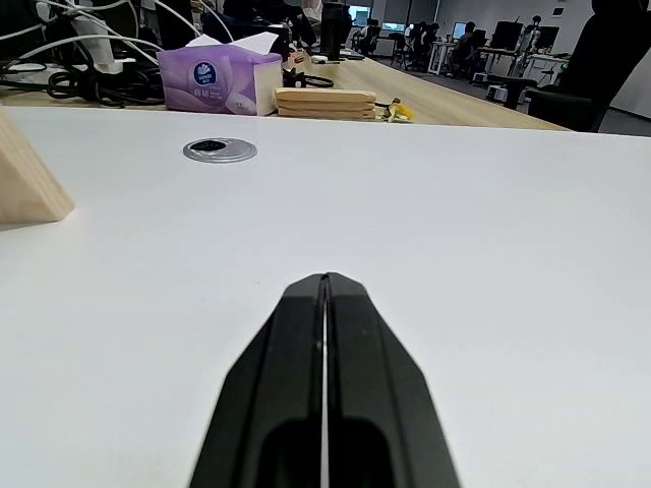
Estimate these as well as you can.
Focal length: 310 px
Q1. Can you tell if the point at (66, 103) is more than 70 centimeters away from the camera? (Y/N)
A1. N

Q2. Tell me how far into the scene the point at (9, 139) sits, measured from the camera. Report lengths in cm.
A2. approximately 16.9 centimeters

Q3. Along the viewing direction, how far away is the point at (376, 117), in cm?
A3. approximately 47.3 centimeters

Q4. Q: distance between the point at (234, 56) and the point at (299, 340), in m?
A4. approximately 0.436 meters

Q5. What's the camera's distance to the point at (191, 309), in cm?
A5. approximately 14.1 centimeters

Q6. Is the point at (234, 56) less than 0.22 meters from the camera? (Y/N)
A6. N

